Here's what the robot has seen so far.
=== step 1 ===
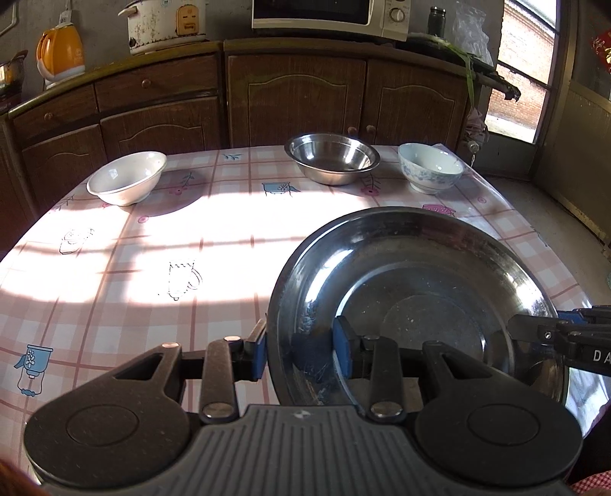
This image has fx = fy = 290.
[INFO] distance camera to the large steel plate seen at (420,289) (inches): 7.8
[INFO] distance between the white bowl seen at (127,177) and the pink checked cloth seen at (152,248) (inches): 8.5
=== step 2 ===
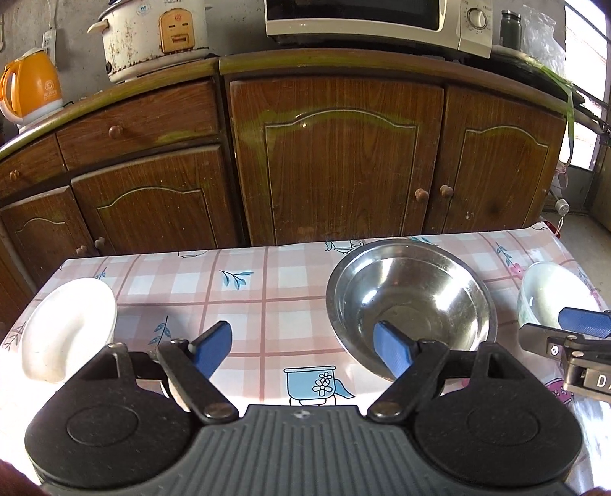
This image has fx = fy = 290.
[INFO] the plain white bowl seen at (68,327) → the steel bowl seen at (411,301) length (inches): 16.1
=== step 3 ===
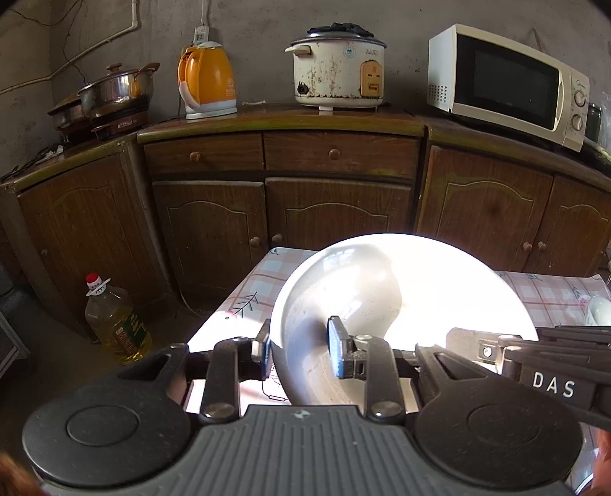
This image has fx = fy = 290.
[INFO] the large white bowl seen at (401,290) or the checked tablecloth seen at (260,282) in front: large white bowl
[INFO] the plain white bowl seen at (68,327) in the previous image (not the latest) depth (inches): 10.1
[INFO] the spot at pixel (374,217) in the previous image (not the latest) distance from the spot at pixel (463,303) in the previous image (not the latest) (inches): 13.0
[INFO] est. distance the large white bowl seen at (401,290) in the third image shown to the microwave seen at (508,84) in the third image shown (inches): 28.1
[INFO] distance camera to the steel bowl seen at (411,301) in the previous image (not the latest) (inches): 11.4
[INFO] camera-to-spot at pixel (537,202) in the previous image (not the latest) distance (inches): 21.5
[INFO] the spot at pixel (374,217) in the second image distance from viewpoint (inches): 22.2
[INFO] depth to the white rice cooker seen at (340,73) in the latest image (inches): 24.7
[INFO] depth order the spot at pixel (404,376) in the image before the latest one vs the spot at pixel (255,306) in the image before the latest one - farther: spot at pixel (255,306) in the image before the latest one
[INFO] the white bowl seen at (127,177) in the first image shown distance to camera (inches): 17.7
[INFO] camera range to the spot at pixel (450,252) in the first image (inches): 8.1
